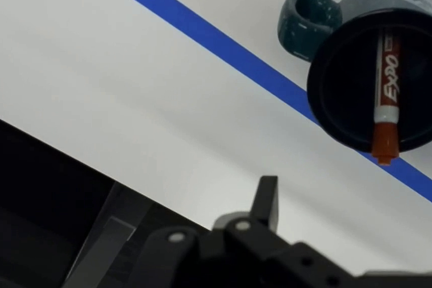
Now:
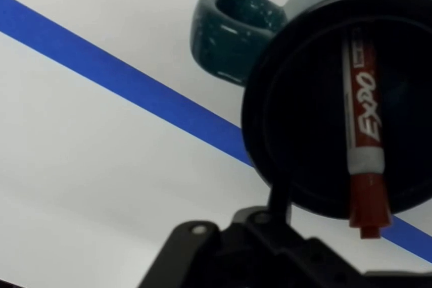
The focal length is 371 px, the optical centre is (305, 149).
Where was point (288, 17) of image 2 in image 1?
[341, 15]
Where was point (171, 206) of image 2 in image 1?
[241, 137]
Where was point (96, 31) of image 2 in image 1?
[206, 9]
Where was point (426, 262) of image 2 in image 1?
[424, 200]
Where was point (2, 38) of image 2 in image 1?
[145, 10]
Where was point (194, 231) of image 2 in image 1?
on the gripper
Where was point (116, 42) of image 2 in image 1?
[219, 18]
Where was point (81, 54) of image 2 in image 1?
[194, 24]
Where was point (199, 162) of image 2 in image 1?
[264, 106]
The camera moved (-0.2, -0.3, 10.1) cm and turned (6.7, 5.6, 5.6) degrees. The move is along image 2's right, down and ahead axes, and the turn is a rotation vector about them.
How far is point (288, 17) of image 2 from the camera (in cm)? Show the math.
Match in image 1: (341, 15)
Lens distortion: small
With the camera's turn undone = (341, 15) rotated by (-6.7, -5.6, -5.6) degrees = (293, 62)
Shift in y = 62 - 17 = 45 px
Pixels from centre = 62 - 149 = -87 px
Depth = (focal length * move down - pixels from centre * move ahead) / shift = (371 * (-0.3) - (-87) * 10.1) / 45 = (-111.3 - (-878.7)) / 45 = 767.4 / 45 = 17.1 cm
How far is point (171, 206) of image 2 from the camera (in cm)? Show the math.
Match in image 1: (241, 137)
Lens distortion: small
With the camera's turn undone = (241, 137) rotated by (-6.7, -5.6, -5.6) degrees = (204, 189)
Shift in x = 204 - 171 = 33 px
Pixels from centre = 204 - 305 = -101 px
Depth = (focal length * move right - pixels from centre * move ahead) / shift = (371 * (-0.2) - (-101) * 10.1) / 33 = (-74.2 - (-1020.1)) / 33 = 945.9 / 33 = 28.7 cm
